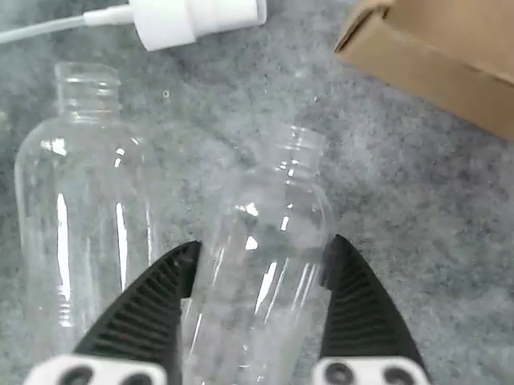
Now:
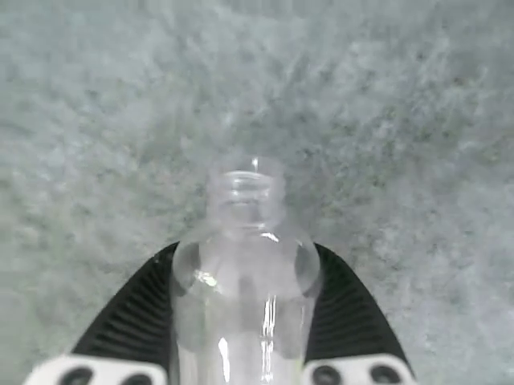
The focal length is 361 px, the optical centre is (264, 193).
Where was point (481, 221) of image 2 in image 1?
out of view
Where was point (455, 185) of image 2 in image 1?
out of view
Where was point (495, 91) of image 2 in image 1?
out of view
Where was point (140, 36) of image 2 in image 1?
out of view
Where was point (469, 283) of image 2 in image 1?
out of view
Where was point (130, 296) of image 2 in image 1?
on the gripper
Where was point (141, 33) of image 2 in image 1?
out of view
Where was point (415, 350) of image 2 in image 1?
out of view
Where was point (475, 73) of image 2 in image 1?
out of view
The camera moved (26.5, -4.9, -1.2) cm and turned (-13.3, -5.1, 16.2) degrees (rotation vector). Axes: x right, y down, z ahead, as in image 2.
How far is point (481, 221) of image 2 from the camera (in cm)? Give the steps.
Match in image 1: out of view, so can't triangulate
Estimated depth ≈ 12.7 cm
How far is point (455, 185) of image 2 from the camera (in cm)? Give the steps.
Match in image 1: out of view, so can't triangulate
Estimated depth ≈ 12.1 cm
